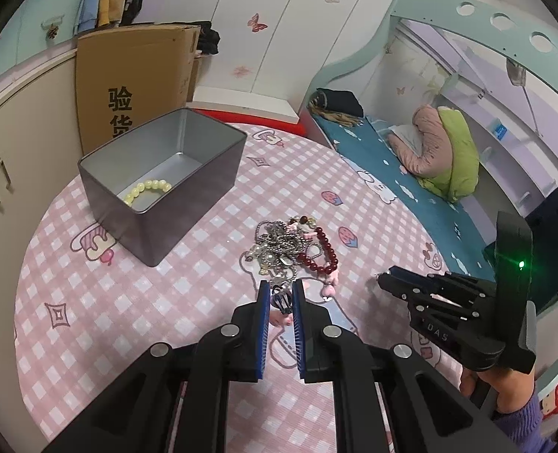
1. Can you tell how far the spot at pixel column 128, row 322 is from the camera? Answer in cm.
13.7
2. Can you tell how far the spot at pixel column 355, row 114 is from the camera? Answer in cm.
135.3
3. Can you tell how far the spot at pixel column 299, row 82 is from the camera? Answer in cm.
138.0
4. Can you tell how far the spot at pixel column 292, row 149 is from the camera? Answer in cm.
36.6
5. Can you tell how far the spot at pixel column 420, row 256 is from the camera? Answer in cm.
30.3
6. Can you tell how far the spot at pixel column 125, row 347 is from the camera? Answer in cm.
12.4
